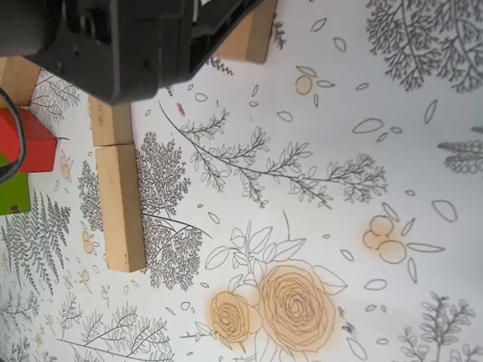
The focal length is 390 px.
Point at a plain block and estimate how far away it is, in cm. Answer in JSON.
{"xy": [119, 181], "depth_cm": 24.1}
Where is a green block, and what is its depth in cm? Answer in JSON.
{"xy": [6, 198], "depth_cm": 35.1}
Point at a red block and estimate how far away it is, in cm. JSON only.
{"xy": [41, 140], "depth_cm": 30.7}
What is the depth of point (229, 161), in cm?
19.6
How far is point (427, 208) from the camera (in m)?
0.14
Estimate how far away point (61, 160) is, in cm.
31.6
